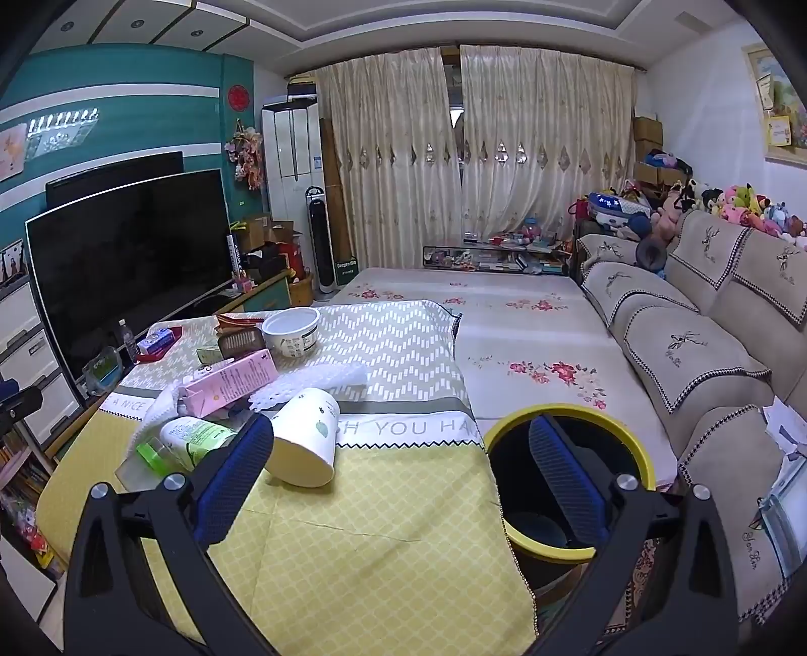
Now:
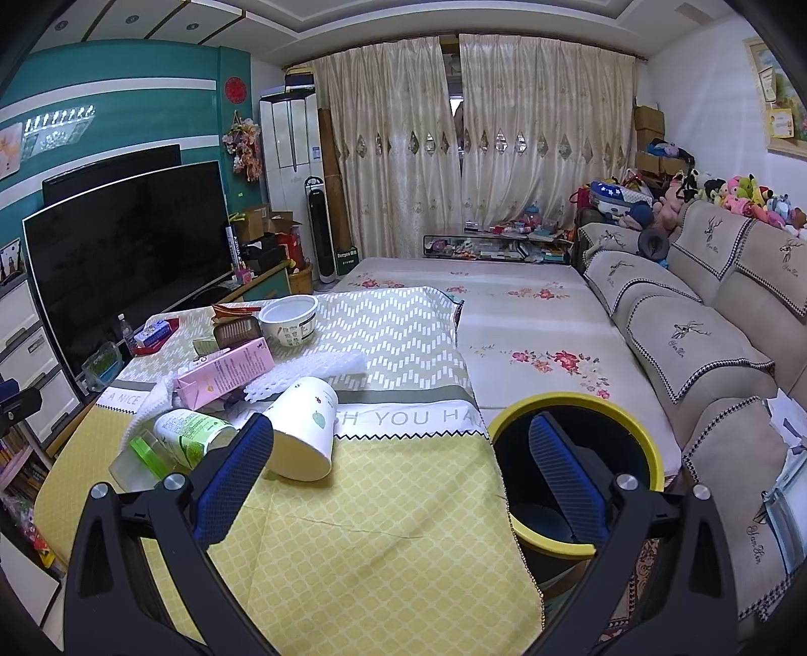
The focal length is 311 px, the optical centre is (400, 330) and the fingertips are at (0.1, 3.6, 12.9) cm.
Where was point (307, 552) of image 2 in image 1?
[310, 554]
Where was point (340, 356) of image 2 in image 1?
[342, 367]
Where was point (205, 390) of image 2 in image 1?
[210, 399]
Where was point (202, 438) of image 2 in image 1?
[208, 445]
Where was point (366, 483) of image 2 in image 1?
[367, 489]
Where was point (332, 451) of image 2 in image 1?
[335, 459]
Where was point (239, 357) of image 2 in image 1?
[244, 367]
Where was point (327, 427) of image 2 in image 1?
[329, 436]
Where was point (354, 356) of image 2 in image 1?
[355, 368]
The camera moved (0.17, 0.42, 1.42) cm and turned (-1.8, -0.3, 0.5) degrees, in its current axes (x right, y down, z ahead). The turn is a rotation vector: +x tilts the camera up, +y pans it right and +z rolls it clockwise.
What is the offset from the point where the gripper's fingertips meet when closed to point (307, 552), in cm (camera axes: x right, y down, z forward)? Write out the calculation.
Same point in image 1: (310, 554)
Lens distortion: too large to triangulate
Depth ~ 18.3 cm
Right of the camera ~ -7.0 cm
Down from the camera ~ 16.8 cm
From the fingertips = (right, down, depth) - fingertips = (-7.0, 16.8, 18.3) - (0.1, 3.6, 12.9) = (-7.1, 13.2, 5.4) cm
Between the fingers? no
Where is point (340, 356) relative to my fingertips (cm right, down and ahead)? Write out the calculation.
Same point in image 1: (342, 367)
Lens distortion: small
With the camera's turn undone = (342, 367) rotated by (1.8, 0.3, -0.5) degrees = (344, 358)
Parallax in x = 344 - 340 = 4 px, too small to triangulate
Depth ~ 37.9 cm
Right of the camera = (x - centre x) * depth / focal length = (340 - 400) * 37.9 / 311 = -7.3 cm
Down from the camera = (y - centre y) * depth / focal length = (356 - 330) * 37.9 / 311 = 3.2 cm
From the fingertips = (right, down, depth) - fingertips = (-7.3, 3.2, 37.9) - (0.1, 3.6, 12.9) = (-7.4, -0.4, 25.0) cm
Between the fingers? no
